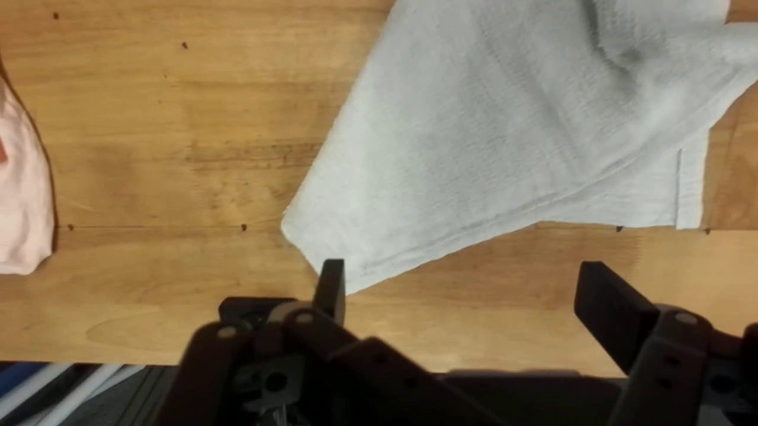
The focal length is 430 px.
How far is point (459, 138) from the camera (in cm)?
31.4
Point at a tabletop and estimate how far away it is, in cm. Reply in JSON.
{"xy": [147, 278], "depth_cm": 38.9}
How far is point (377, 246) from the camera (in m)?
0.35
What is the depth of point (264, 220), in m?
0.36
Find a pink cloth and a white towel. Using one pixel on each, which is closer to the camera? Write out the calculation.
Pink cloth: at (23, 195), depth ≈ 34.8 cm
White towel: at (474, 142), depth ≈ 31.5 cm
Comparison: 31.5 < 34.8
Closer: white towel
